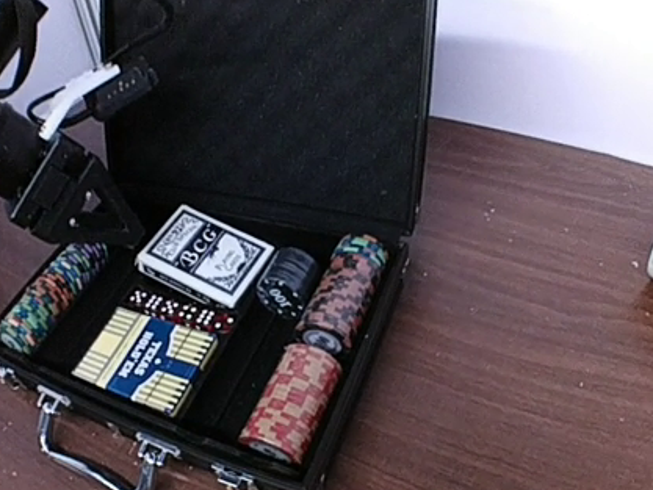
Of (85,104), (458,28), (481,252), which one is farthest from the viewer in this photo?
(458,28)

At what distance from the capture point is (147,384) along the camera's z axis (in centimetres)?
32.9

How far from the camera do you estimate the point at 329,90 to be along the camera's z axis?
389 millimetres

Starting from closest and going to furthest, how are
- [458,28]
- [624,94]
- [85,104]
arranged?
[85,104] < [624,94] < [458,28]

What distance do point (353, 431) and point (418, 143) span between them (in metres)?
0.20

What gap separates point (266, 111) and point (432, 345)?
0.723 ft

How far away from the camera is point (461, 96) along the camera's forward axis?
1.854 ft

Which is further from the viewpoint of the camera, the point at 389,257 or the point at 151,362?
the point at 389,257

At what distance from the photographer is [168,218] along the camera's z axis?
0.46 metres

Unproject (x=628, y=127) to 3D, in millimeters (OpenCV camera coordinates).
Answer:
(316, -124, 486)

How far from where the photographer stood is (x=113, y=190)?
0.35 meters

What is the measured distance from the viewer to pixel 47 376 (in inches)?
13.26

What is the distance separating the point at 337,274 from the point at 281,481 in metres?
0.15

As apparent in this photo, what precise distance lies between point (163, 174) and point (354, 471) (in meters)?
0.31

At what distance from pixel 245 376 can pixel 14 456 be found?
0.618 ft

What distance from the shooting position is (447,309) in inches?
15.22

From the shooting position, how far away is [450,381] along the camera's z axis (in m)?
0.34

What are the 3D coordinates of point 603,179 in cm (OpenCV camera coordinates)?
(27.8, -6.7, 48.1)

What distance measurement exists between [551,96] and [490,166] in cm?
10.7

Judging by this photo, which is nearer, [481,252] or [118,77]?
[118,77]

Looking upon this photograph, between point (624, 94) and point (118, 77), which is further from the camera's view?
point (624, 94)

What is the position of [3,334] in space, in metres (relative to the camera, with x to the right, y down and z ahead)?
(-0.253, 0.069, 0.360)

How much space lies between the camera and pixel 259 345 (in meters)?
0.36
